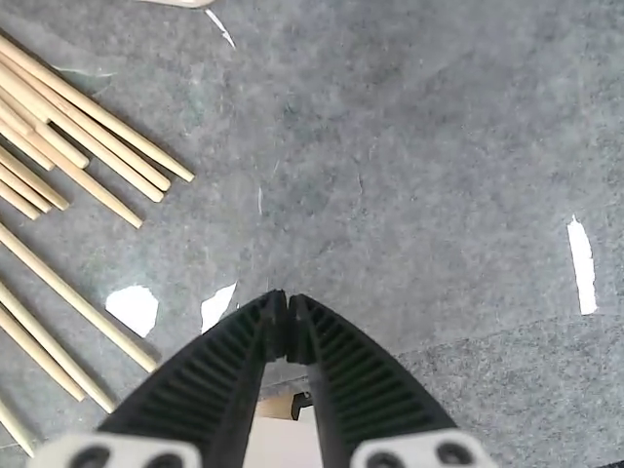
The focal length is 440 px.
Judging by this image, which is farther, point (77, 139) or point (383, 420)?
point (77, 139)

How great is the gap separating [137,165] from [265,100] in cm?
6.6

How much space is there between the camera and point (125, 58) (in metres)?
0.195

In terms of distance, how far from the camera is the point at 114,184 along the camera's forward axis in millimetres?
209

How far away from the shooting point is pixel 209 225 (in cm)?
21.4

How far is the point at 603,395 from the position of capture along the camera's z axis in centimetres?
24.1

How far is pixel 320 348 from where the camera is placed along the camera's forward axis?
0.106m

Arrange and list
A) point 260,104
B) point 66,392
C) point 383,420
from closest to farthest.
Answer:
point 383,420
point 260,104
point 66,392

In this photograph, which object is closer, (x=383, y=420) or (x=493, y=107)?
(x=383, y=420)

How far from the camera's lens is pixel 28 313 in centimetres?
22.2

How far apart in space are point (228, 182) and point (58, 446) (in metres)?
0.150

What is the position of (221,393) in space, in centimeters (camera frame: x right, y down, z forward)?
(-2.1, 3.3, 9.1)

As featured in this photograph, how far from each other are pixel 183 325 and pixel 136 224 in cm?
5.7

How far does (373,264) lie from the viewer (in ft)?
0.722

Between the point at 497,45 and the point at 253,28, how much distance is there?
108 mm

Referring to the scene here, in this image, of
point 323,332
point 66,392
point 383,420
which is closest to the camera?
point 383,420

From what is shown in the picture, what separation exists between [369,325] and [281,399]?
0.063 m

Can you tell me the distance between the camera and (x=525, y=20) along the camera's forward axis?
194 millimetres

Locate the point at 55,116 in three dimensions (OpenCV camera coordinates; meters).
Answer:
(-0.119, -0.053, 0.197)

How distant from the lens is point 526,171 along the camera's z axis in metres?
0.210

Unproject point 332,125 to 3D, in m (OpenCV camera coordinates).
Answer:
(0.005, -0.051, 0.203)

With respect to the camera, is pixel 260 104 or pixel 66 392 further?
pixel 66 392

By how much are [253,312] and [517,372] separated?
7.00 inches
